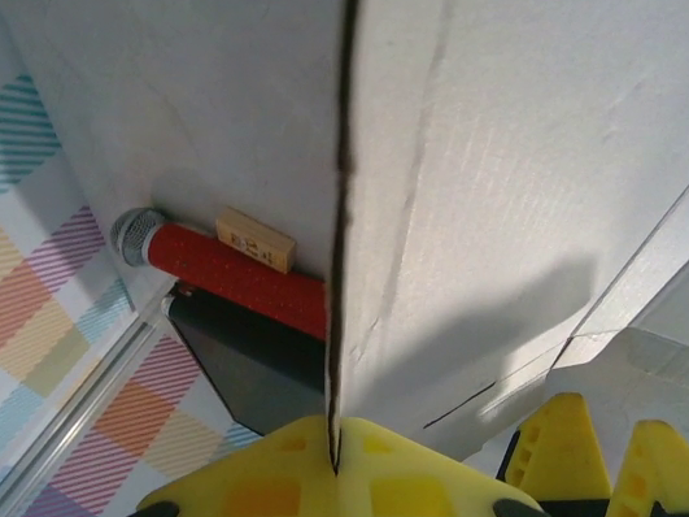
Would you say the point at <327, 122> sits under 11 centimeters away from the camera? (Y/N) N.
Depth to the point at <514, 201>, please. 16.8 centimeters.
Estimate how far from the lens the point at <72, 412> is. 72.6 centimeters.
Give me the depth of the point at <290, 461>. 7.5 centimeters.
What's the distance to the point at <457, 118> from the camera position? 14.6 centimeters.
I'm trying to tell which is farther from the camera, the point at <65, 239> or the point at <57, 398>. The point at <57, 398>.
How much is the distance from the point at <57, 398> to the point at <514, 201>? 72.1 centimeters.
